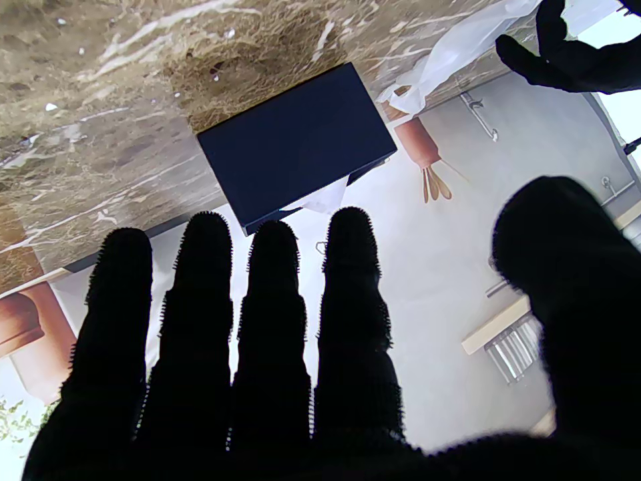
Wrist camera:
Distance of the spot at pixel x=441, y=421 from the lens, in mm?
Approx. 681 mm
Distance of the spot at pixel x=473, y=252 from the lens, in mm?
Approx. 777 mm
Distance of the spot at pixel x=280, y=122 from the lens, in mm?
Approx. 260 mm
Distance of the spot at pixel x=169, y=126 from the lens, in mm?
Approx. 217 mm
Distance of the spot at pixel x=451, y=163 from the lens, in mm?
Approx. 802 mm
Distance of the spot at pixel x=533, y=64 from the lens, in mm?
Approx. 387 mm
